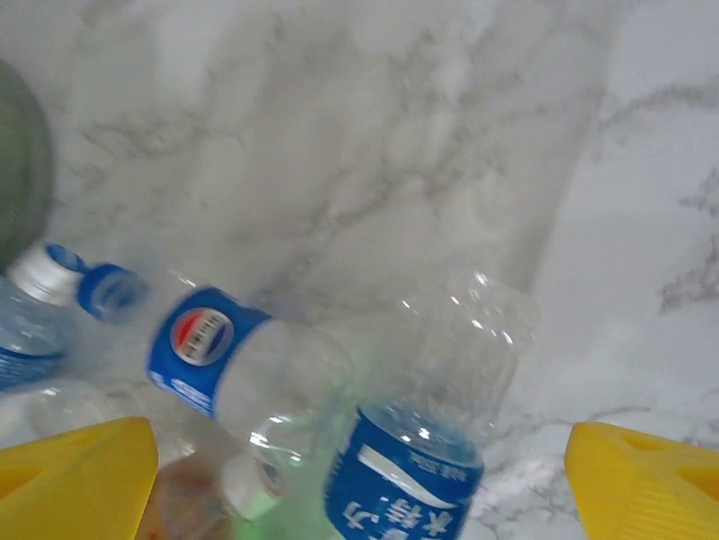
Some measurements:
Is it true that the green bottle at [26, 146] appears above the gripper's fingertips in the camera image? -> Yes
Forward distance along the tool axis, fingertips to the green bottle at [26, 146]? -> Approx. 20.4 centimeters
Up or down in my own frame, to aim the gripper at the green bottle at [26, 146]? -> Up
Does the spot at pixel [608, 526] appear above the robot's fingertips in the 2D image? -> No
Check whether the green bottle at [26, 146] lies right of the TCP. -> No
